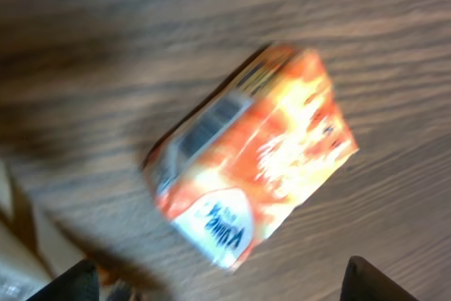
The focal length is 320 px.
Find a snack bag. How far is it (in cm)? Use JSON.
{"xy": [253, 150], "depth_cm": 11.1}
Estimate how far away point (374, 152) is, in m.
0.18
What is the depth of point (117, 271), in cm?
14.1
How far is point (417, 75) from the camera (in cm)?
16.6
